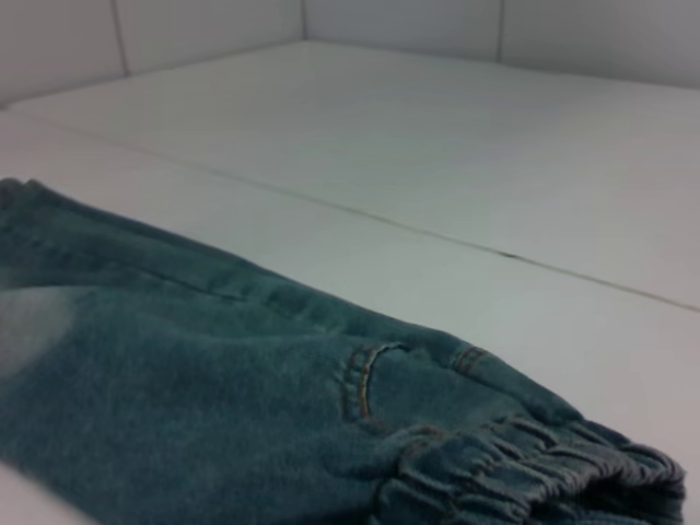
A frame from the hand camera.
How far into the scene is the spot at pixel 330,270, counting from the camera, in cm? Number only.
43.5
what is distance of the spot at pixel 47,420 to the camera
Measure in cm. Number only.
29.2
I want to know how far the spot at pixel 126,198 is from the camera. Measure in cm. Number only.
55.6
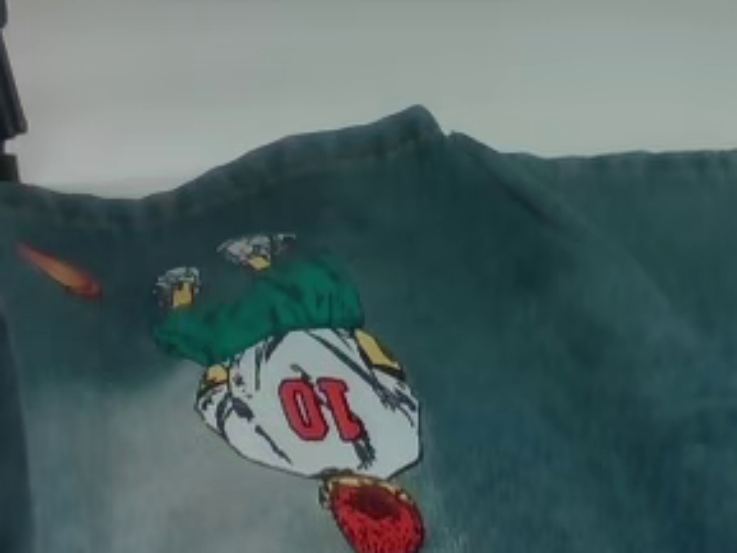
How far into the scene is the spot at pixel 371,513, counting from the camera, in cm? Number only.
39.5
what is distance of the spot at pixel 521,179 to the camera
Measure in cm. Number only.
52.3
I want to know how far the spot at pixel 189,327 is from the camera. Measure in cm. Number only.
46.8
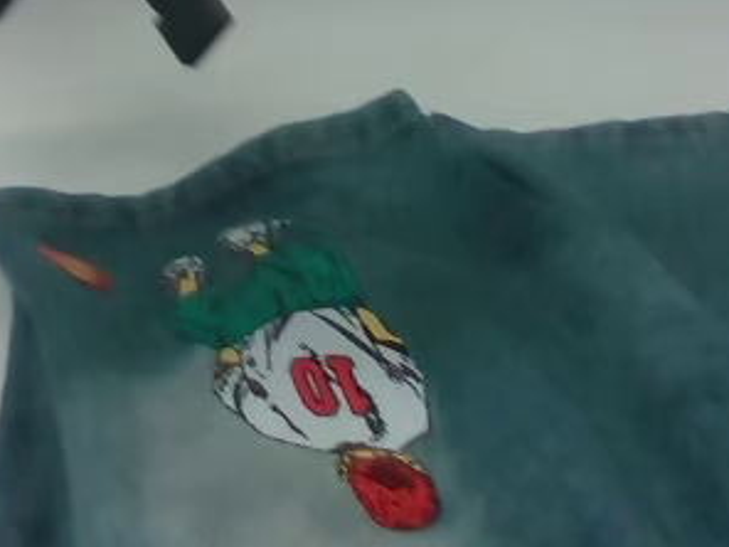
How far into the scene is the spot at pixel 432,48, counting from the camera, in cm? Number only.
65.7
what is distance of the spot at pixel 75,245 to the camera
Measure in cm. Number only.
50.3
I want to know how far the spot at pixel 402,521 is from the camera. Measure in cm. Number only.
38.2
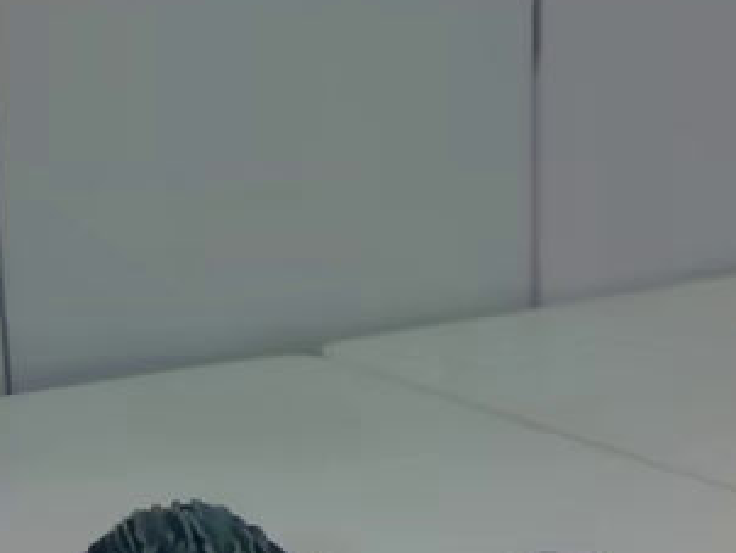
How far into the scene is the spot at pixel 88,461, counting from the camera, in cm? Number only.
69.5
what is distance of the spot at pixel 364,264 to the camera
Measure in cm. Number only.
94.2
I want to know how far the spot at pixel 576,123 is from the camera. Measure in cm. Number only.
101.5
